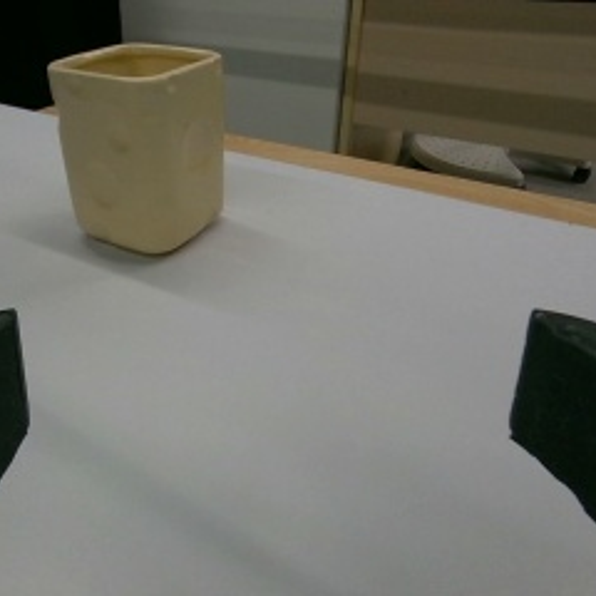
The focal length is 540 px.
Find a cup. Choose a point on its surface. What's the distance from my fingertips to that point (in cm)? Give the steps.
Where the fingertips would meet: pixel (262, 329), depth ≈ 11.2 cm
Cup: pixel (137, 93), depth ≈ 27.6 cm
Ahead = object depth − fingertip depth = 27.6 − 11.2 = 16.4 cm
Right of the fingertips ≈ -5.1 cm
Down from the fingertips ≈ -11.1 cm
Distance = √(ahead² + right² + down²) = √(16.4² + (-5.1)² + (-11.1)²) = 20.4 cm
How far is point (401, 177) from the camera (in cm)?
49.2
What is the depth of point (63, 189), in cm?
43.1
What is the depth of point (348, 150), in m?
1.566
